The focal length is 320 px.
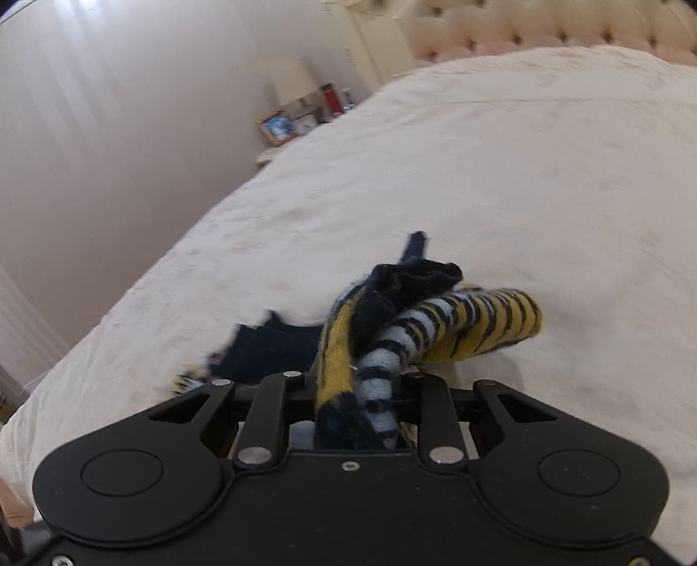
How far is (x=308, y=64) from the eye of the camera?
1.244 meters

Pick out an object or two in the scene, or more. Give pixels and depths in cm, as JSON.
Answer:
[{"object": "sweater", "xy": [436, 331], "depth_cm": 10.8}]

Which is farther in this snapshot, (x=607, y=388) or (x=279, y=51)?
(x=279, y=51)

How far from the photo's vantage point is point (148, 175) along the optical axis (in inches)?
42.63

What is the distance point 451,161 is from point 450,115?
0.223m

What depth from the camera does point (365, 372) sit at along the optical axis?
9.3cm

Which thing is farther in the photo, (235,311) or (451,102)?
(451,102)

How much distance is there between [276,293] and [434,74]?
0.679 metres

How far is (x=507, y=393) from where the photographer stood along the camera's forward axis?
81 millimetres

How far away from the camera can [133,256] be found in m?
1.115

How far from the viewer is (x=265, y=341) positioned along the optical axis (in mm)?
311

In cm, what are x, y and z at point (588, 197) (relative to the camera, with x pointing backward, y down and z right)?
(-29.0, -10.2, 26.9)

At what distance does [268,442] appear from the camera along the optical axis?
0.199 ft

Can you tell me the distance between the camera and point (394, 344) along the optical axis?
0.326 feet

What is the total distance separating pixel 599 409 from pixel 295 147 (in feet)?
2.794

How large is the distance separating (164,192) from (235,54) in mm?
738

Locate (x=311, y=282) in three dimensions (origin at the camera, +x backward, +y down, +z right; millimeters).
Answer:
(-372, -6, -49)

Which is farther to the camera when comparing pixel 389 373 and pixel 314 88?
pixel 314 88
